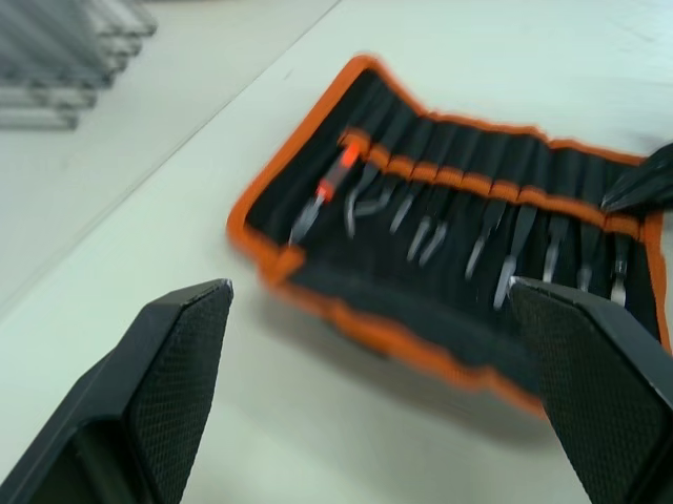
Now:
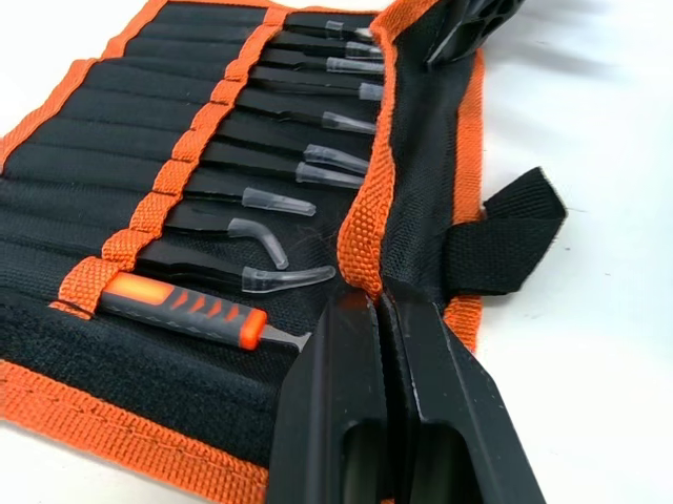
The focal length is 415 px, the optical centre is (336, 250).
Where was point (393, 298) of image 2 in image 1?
on the gripper
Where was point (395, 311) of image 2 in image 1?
on the gripper
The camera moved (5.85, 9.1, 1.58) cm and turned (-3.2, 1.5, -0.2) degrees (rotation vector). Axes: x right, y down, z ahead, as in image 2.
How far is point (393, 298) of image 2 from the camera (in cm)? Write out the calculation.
Match in image 1: it moves with the camera, so can't triangulate
Depth ≈ 7.9 cm
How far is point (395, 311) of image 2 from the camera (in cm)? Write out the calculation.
Match in image 1: it moves with the camera, so can't triangulate
Depth ≈ 7.5 cm
